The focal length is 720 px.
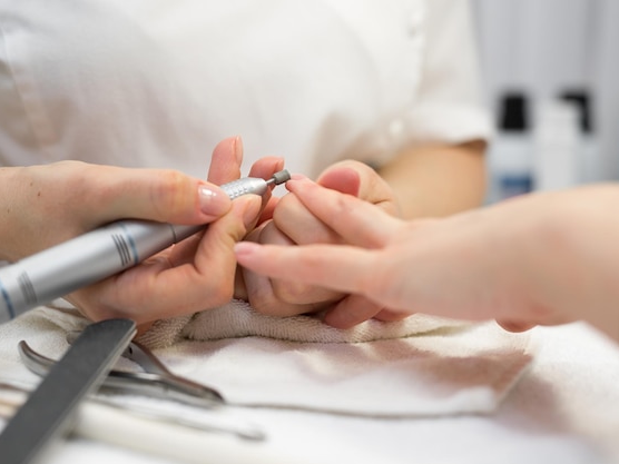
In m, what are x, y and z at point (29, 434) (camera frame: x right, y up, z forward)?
(-0.11, -0.08, 0.29)

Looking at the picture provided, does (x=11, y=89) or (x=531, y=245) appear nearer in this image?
(x=531, y=245)

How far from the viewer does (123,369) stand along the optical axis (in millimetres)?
375

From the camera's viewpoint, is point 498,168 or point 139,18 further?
point 498,168

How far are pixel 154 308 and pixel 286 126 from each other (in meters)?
0.29

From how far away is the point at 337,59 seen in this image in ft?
2.17

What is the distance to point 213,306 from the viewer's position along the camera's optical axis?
405 millimetres

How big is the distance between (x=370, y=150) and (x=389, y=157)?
0.06m

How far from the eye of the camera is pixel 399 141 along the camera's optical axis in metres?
0.80

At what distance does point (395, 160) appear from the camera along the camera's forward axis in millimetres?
821

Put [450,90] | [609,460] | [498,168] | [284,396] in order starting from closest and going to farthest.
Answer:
[609,460] < [284,396] < [450,90] < [498,168]

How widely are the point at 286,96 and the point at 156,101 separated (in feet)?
0.39

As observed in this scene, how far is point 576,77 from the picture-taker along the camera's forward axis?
4.12ft

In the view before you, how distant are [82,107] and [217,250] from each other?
24 cm

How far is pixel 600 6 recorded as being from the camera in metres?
1.20

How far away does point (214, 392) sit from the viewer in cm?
33

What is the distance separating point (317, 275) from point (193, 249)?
0.33 feet

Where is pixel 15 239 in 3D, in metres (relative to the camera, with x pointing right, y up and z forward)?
(-0.18, 0.00, 0.43)

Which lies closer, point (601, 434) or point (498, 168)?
point (601, 434)

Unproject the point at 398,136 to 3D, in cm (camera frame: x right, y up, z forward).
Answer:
(10, 10, 78)

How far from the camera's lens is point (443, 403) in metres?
0.33

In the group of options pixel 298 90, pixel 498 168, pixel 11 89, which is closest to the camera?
pixel 11 89

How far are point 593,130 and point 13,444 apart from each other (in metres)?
1.17
